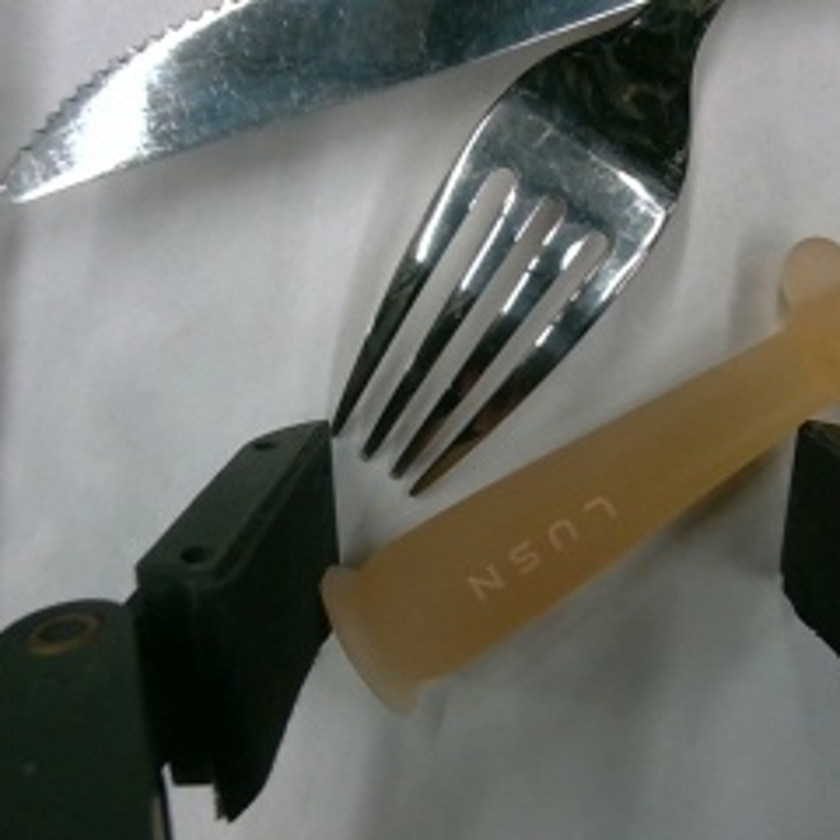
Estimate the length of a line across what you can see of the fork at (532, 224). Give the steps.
Real size ≈ 2.4 cm
Edges: (452, 171), (624, 286)
Size in the image = √((624 − 452)² + (286 − 171)²) = 207 px
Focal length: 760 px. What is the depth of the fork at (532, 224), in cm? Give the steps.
Distance from the camera = focal length × real size ÷ size in the image = 760 × 2.4 ÷ 207 = 8.8 cm
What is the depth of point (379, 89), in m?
0.09
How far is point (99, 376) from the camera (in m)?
0.10
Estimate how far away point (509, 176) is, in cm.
8.7
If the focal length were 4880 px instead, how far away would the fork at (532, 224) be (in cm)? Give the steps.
Distance from the camera = focal length × real size ÷ size in the image = 4880 × 2.4 ÷ 207 = 56.6 cm
